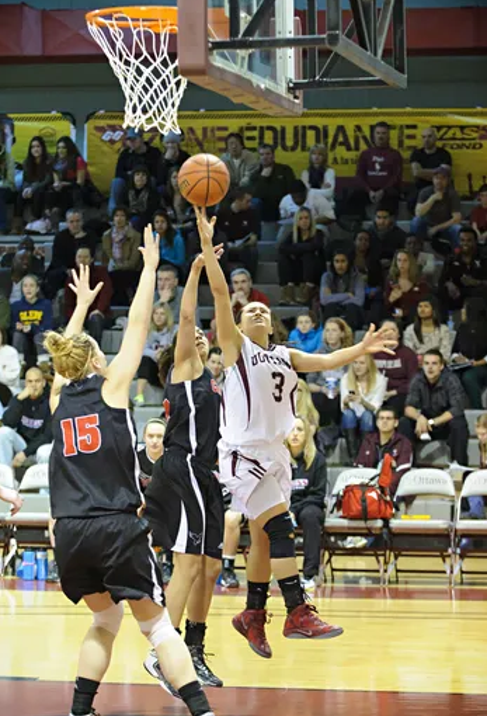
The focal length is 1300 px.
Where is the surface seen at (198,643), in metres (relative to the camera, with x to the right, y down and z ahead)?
(-0.23, 1.49, 6.77)

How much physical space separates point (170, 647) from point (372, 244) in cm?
1090

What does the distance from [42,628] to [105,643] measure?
3754 mm

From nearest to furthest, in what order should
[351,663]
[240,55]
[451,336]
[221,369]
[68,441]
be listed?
[68,441] < [240,55] < [351,663] < [221,369] < [451,336]

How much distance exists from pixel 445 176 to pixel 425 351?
3.56m

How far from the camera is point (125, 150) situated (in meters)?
17.6

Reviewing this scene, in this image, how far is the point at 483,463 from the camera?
12396 mm

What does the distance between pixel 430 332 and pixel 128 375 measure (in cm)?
916

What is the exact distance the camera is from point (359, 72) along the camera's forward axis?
736 inches

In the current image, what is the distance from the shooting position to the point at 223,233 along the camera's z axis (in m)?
16.6

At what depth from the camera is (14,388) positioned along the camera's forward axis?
1468cm

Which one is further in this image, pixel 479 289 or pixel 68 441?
pixel 479 289

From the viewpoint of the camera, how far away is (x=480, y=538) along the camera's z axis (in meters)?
12.1

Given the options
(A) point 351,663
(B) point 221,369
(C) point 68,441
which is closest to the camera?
(C) point 68,441

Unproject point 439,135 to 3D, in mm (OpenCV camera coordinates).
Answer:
(2659, -3010, 17591)

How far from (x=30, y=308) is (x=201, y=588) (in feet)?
30.5

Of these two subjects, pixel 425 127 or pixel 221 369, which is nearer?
pixel 221 369

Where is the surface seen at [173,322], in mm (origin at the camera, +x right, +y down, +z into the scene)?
(-804, -410, 14892)

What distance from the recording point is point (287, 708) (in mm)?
6482

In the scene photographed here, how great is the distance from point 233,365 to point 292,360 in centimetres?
37

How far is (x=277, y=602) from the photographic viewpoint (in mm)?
10781

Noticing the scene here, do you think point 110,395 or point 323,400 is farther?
point 323,400

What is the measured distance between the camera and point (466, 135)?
17468 mm
